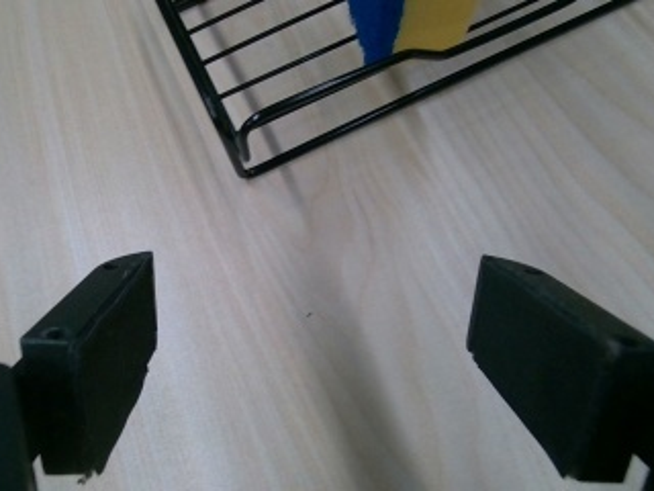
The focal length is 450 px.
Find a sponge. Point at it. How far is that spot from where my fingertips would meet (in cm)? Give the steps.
Where the fingertips would meet: pixel (304, 271), depth ≈ 11.2 cm
Sponge: pixel (397, 25), depth ≈ 14.2 cm
Ahead = object depth − fingertip depth = 14.2 − 11.2 = 3.0 cm
Right of the fingertips ≈ 3.3 cm
Down from the fingertips ≈ -7.7 cm
Total distance = √(ahead² + right² + down²) = √(3.0² + 3.3² + (-7.7)²) = 8.9 cm
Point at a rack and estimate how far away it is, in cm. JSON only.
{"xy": [499, 37], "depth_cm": 19.7}
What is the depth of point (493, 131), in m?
0.182
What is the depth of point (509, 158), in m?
0.178
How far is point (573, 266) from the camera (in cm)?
16.0
